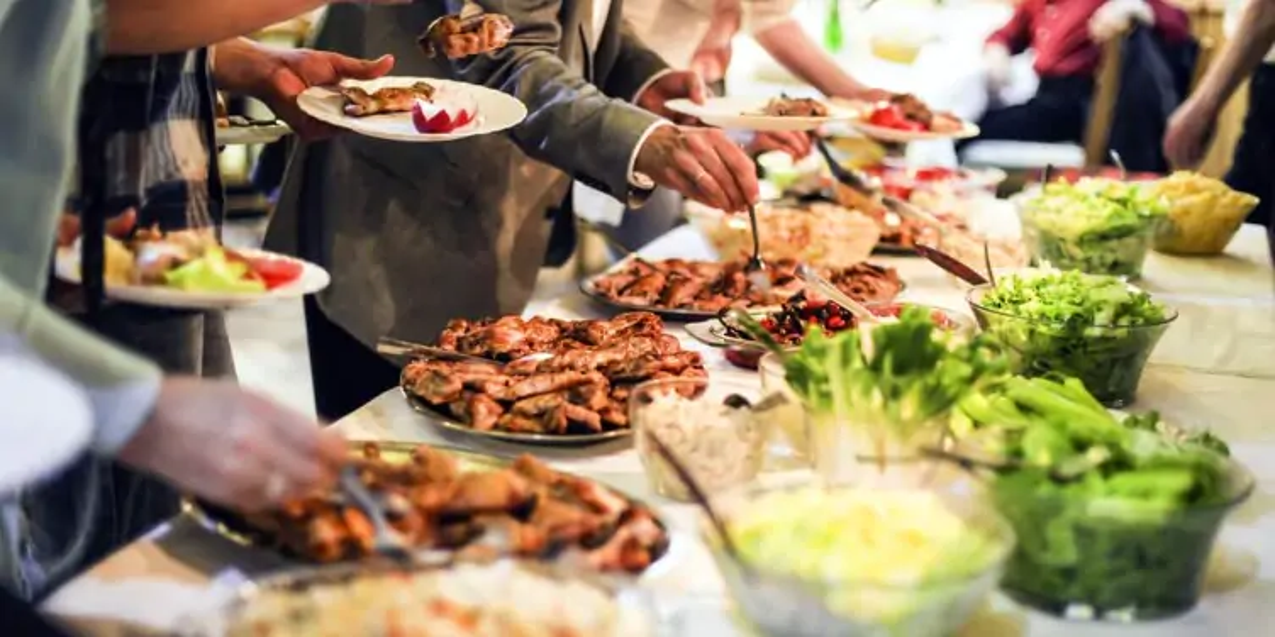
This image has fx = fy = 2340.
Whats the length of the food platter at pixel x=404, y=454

~0.40 m

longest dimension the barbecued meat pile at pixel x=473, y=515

~0.35 m

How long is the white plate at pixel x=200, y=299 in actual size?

~0.23 m

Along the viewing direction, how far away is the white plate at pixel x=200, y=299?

~2.00 m

